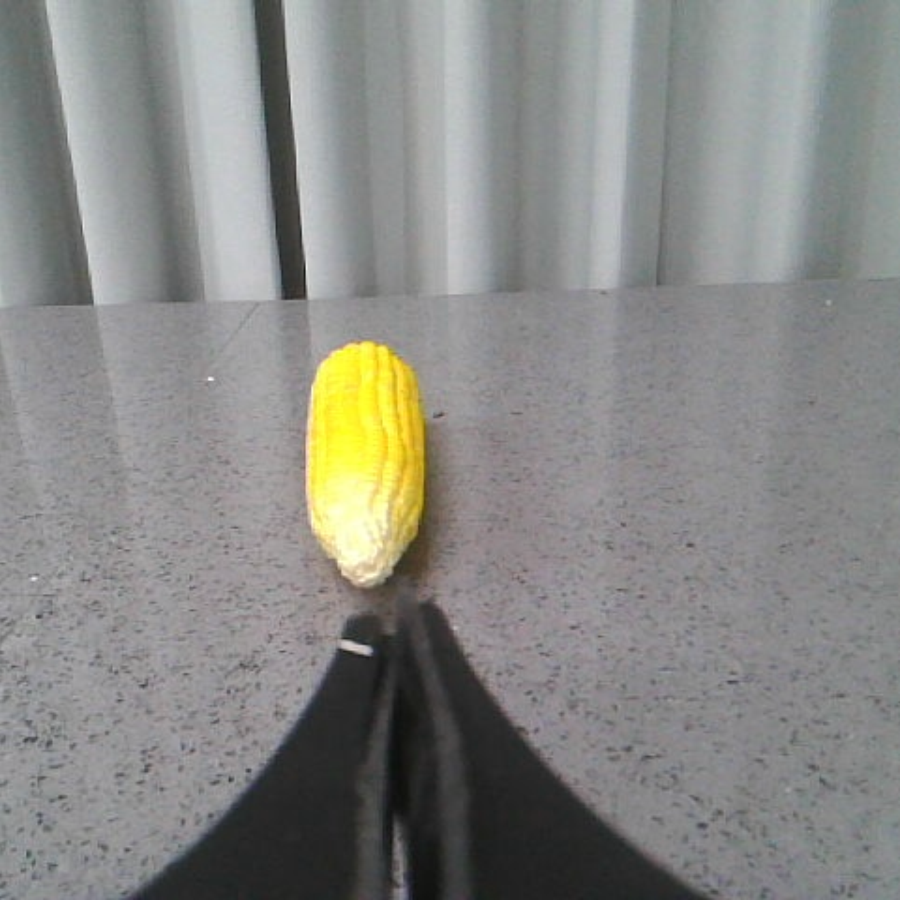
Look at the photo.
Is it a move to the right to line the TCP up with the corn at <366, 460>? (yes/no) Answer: no
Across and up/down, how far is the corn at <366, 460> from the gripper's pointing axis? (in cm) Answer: left 1.0 cm / down 5.5 cm
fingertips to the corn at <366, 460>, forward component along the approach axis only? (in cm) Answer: roughly 20.5 cm
